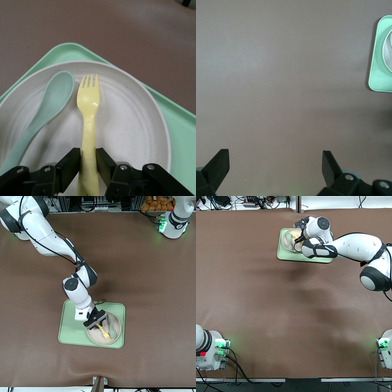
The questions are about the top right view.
If I'm looking through this camera, how far away is the tray at (382, 77) in m?
0.61 meters
I'd like the distance from the camera to the point at (222, 97). (in m)
0.61 meters
How much is the distance from the tray at (382, 77) to the point at (222, 97) in m?
0.62 meters
